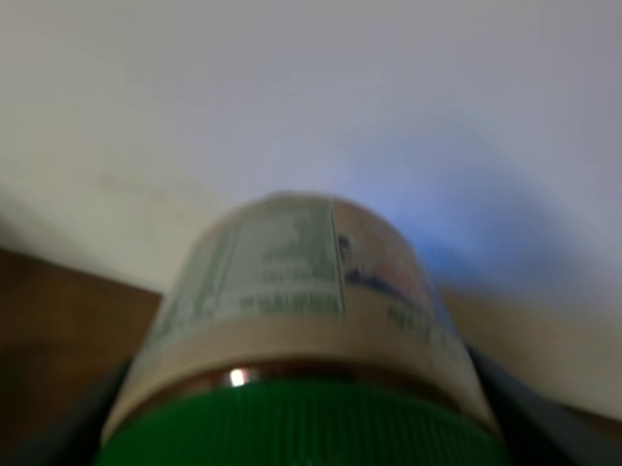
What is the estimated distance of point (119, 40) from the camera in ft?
0.72

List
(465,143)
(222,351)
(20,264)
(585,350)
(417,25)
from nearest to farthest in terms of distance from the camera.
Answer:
(222,351) < (417,25) < (465,143) < (585,350) < (20,264)

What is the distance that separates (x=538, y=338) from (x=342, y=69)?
230 mm

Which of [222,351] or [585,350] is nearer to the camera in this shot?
[222,351]

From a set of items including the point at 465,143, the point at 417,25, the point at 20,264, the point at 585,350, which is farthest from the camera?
the point at 20,264

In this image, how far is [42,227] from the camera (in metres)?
0.40

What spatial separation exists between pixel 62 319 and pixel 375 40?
0.39 m

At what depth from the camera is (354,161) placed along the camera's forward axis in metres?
0.23

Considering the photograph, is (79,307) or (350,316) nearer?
(350,316)

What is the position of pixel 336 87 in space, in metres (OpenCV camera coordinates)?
(0.012, -0.070, 0.203)

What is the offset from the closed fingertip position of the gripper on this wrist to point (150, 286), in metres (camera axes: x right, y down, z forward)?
(-0.160, 0.021, 0.330)

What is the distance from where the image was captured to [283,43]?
0.640ft

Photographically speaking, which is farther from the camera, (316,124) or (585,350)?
(585,350)

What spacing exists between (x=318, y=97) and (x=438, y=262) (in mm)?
130

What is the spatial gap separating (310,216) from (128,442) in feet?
0.18

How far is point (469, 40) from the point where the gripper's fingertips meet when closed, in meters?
0.15

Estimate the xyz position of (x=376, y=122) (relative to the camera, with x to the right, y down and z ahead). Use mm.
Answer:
(32, -55, 209)

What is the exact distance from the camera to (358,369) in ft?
0.20

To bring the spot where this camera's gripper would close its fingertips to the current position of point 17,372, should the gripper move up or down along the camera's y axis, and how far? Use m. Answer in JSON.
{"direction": "down", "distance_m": 0.093}

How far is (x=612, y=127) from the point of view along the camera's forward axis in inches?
7.04

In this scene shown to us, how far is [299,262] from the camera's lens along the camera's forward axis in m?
0.08

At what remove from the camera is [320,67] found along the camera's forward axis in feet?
0.65

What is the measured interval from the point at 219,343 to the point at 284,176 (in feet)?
0.64

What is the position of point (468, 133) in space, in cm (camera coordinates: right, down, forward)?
(7.3, -4.6, 20.0)

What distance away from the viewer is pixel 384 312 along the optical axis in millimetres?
73

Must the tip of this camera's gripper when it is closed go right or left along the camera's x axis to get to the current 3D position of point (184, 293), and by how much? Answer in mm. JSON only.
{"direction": "left", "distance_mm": 20}
